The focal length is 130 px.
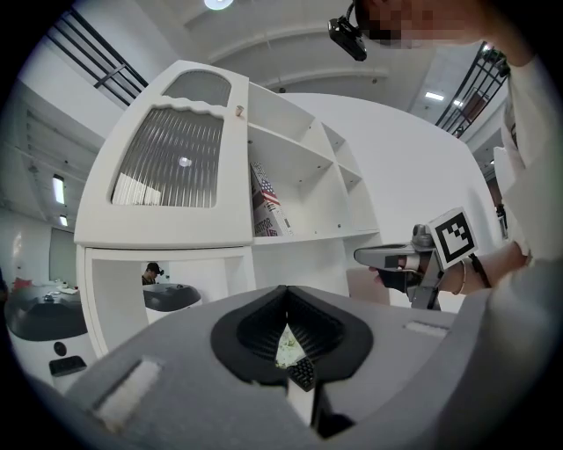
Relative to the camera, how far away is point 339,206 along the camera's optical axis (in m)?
0.512

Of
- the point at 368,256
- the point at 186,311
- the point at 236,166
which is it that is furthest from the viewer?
the point at 236,166

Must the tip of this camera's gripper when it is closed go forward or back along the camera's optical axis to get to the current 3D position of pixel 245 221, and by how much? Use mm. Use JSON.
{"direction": "forward", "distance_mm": 117}

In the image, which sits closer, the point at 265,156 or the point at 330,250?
the point at 265,156

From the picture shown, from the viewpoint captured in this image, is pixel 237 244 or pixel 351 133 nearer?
pixel 237 244

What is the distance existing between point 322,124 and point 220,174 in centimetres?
69.9

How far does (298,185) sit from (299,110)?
0.395 m

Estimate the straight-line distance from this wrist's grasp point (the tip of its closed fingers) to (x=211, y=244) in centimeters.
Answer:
14.3

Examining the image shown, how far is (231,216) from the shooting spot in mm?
215

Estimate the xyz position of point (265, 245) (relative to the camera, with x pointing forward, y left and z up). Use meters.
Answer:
(0.262, 0.035, -0.045)

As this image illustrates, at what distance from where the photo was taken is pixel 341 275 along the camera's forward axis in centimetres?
77.2

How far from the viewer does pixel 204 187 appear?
20.7 centimetres

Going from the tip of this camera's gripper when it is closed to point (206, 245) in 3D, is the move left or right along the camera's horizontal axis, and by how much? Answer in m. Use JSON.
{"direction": "left", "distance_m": 0.125}

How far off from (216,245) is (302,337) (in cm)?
17.1

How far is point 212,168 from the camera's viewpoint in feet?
0.730

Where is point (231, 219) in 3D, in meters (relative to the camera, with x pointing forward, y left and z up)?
(0.214, 0.086, 0.007)

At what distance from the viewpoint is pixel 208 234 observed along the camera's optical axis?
0.617 feet

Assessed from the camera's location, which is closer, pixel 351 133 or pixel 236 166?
pixel 236 166

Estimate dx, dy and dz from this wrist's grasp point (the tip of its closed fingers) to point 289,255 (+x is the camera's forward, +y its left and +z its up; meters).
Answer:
(0.541, -0.027, -0.106)

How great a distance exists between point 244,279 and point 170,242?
0.137 meters

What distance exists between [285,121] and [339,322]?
2.619ft

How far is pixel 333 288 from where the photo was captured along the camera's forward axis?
2.360 feet

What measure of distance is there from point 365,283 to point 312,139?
0.817 meters

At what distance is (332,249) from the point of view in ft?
2.617

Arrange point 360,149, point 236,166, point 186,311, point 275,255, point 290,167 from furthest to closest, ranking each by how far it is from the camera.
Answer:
1. point 360,149
2. point 275,255
3. point 290,167
4. point 236,166
5. point 186,311

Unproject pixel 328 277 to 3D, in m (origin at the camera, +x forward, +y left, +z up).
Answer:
(0.725, -0.267, -0.317)

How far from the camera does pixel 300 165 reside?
1.731 feet
